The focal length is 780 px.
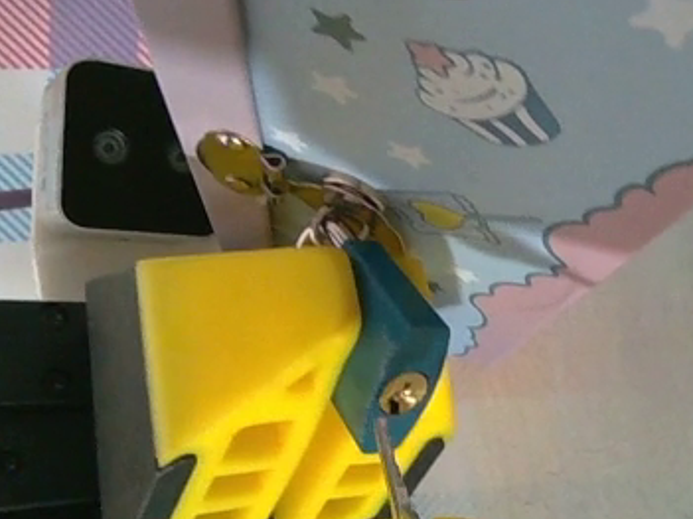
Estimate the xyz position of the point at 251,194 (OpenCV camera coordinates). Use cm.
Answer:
(-1.6, -1.1, 13.9)

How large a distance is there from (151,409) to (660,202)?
79mm

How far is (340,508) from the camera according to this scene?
0.147 m

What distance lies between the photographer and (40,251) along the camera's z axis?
0.192m

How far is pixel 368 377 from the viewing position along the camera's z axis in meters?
0.114

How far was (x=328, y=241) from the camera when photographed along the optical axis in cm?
12.8

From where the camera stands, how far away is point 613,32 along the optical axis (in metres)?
0.069

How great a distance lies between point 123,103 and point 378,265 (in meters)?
0.101

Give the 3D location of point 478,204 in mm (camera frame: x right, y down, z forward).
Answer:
(19, -8, 109)

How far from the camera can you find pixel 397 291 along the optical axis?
11.6cm

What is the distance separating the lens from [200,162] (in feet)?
0.440

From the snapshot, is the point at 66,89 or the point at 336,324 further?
the point at 66,89

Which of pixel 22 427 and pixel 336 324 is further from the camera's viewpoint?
pixel 22 427

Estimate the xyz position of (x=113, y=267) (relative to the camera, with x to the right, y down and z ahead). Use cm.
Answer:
(-5.7, 0.2, 19.5)

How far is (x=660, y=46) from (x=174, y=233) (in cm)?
14.7

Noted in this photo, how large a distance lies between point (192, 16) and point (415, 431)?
0.254ft

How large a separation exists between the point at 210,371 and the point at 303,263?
21 mm

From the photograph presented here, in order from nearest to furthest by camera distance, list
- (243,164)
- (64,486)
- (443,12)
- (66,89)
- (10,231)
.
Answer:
(443,12) < (243,164) < (64,486) < (66,89) < (10,231)

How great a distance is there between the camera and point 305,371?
4.52 inches

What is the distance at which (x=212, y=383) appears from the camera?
4.59 inches

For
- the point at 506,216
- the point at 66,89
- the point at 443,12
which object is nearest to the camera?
the point at 443,12

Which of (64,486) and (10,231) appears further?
(10,231)

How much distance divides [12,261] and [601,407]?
2.150 ft
